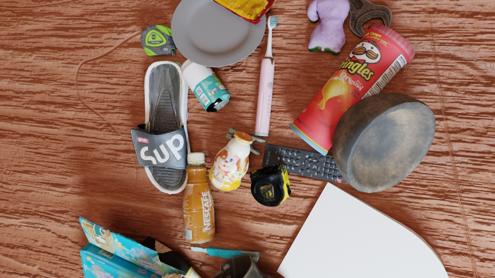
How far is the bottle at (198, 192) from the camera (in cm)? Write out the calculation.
Edges: (196, 152), (200, 243)
Real span across the view ≈ 17.4 cm
Span in the image = sqrt((200 - 196)^2 + (243 - 152)^2) = 91 px
Focal length ≈ 350 px
Depth = focal length * real span / span in the image = 350 * 17.4 / 91 = 66.9 cm
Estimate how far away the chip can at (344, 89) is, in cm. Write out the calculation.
Edges: (398, 34), (303, 140)
Real span across the view ≈ 23.7 cm
Span in the image = sqrt((398 - 303)^2 + (140 - 34)^2) = 142 px
Depth = focal length * real span / span in the image = 350 * 23.7 / 142 = 58.4 cm
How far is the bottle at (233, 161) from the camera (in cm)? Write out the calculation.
Edges: (246, 133), (218, 189)
Real span across the view ≈ 11.3 cm
Span in the image = sqrt((246 - 218)^2 + (189 - 133)^2) = 63 px
Depth = focal length * real span / span in the image = 350 * 11.3 / 63 = 62.8 cm
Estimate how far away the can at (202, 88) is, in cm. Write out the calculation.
Edges: (187, 60), (221, 108)
Real span across the view ≈ 11.2 cm
Span in the image = sqrt((221 - 187)^2 + (108 - 60)^2) = 59 px
Depth = focal length * real span / span in the image = 350 * 11.2 / 59 = 66.4 cm
